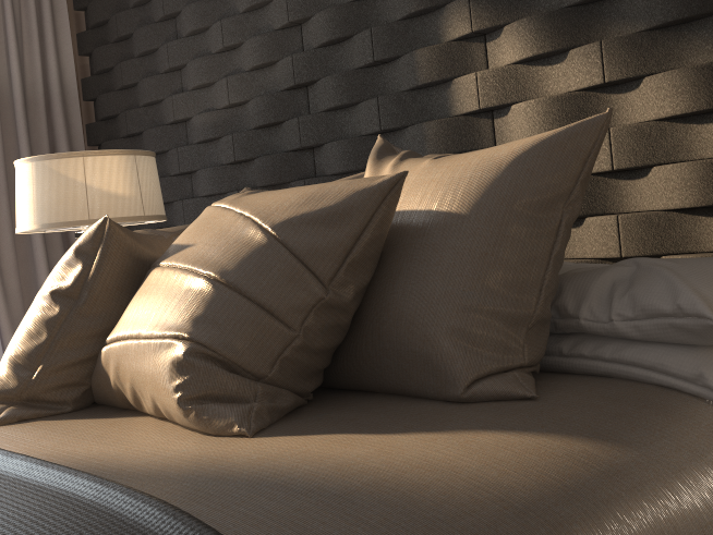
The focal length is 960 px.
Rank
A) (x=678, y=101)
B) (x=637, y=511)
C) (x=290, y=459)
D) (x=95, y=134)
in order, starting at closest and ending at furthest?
1. (x=637, y=511)
2. (x=290, y=459)
3. (x=678, y=101)
4. (x=95, y=134)

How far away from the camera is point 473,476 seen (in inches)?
47.3

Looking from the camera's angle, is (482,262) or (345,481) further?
(482,262)

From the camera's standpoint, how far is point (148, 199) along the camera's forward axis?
3.11 meters

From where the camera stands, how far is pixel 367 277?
66.5 inches

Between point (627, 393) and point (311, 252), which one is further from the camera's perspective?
point (311, 252)

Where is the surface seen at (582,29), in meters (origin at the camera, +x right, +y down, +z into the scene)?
(0.53, -0.56, 2.19)

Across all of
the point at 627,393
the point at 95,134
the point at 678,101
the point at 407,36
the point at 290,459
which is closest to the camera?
the point at 290,459

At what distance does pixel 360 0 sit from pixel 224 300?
1.49m

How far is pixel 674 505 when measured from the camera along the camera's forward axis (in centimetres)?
121

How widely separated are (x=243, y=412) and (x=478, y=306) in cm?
41

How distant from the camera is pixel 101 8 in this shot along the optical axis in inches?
161

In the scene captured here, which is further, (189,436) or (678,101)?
(678,101)

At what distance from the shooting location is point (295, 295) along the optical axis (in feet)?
5.29

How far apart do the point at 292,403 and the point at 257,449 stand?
225 millimetres

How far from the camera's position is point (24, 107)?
4166 millimetres

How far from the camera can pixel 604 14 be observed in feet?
7.06

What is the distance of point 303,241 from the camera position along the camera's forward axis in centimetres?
163

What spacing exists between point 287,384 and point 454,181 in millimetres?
455

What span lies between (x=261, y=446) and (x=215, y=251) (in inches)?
15.8

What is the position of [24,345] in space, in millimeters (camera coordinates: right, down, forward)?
(-640, 151, 1934)

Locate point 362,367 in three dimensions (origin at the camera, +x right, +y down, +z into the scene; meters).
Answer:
(0.01, 0.18, 1.73)

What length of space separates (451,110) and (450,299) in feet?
3.52
